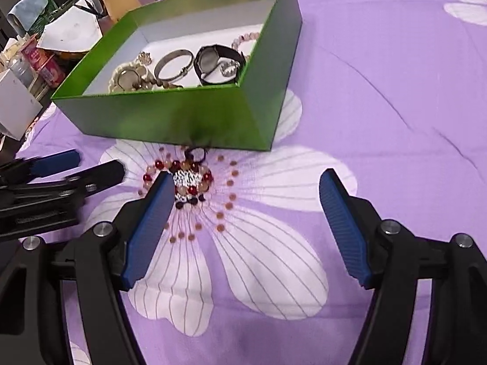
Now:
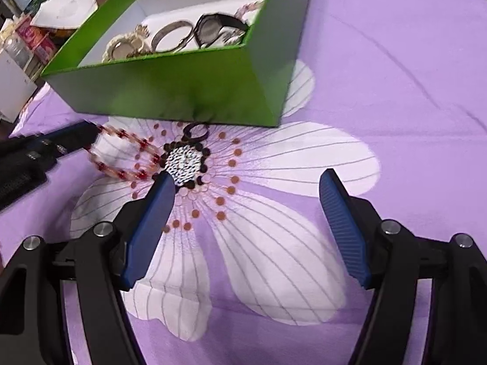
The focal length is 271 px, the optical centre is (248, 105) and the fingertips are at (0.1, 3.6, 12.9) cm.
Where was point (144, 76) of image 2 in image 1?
[149, 105]
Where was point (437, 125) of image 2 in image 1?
[411, 146]
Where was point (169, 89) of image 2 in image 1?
[173, 117]
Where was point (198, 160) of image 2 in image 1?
[199, 180]
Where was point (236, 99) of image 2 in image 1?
[232, 126]
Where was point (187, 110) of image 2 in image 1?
[189, 135]
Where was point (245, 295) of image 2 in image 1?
[241, 295]
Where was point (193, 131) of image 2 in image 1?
[195, 155]
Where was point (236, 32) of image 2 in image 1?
[233, 62]
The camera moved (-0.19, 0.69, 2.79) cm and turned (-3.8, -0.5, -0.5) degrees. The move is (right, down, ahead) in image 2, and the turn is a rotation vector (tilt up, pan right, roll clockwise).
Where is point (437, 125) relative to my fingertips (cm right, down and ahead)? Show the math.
Same point in image 1: (411, 146)
Lens distortion: too large to triangulate
Depth ≈ 15.0 cm
Right of the camera ≈ 12.7 cm
Down from the camera ≈ 1.3 cm
Offset = (right, down, depth) − fingertips = (12.7, 1.3, 15.0) − (0.1, 3.6, 12.9) = (12.6, -2.3, 2.1) cm
Between the fingers? no
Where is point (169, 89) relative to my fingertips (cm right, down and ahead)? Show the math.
Same point in image 1: (173, 117)
Lens distortion: small
Without the rotation = (173, 117) rotated by (3.8, 0.5, 0.5) degrees = (176, 98)
Disparity in y = 98 − 89 = 9 px, too small to triangulate
Depth ≈ 19.2 cm
Right of the camera = (x − centre x) × depth / focal length = (169 − 248) × 19.2 / 271 = -5.6 cm
Down from the camera = (y − centre y) × depth / focal length = (89 − 105) × 19.2 / 271 = -1.1 cm
Offset = (right, down, depth) − fingertips = (-5.6, -1.1, 19.2) − (0.1, 3.6, 12.9) = (-5.7, -4.7, 6.3) cm
Between the fingers? no
